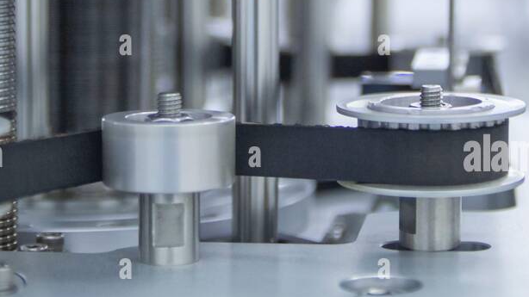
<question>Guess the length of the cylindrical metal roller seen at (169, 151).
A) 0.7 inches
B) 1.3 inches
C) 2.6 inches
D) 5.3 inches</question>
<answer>B) 1.3 inches</answer>
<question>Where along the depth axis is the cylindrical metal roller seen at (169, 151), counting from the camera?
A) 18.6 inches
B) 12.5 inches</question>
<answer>A) 18.6 inches</answer>
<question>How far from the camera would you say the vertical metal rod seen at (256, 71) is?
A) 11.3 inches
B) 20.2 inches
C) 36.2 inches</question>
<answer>B) 20.2 inches</answer>
